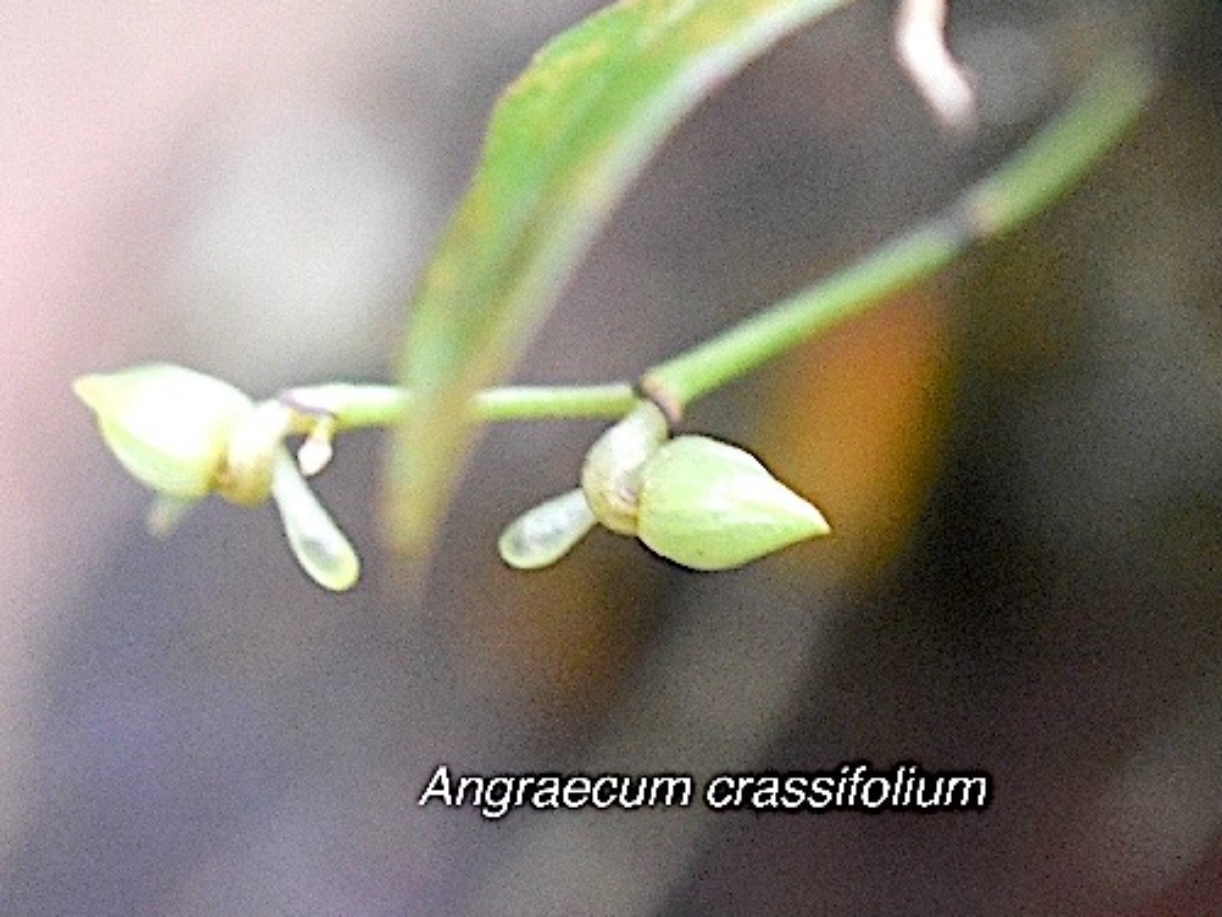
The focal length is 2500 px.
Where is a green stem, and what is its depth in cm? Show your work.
Pixel: (796, 310)
Edges: (310, 428), (1142, 106)
Size in the image = √((1142 - 310)² + (428 - 106)²) = 892 px
True size ≈ 3.2 cm
Distance = focal length × true size / size in the image = 2500 × 3.2 / 892 = 9.0 cm
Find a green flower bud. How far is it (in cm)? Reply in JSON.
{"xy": [718, 506], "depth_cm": 6.9}
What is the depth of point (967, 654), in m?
0.121
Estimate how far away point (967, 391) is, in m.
0.122
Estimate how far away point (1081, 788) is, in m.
0.116
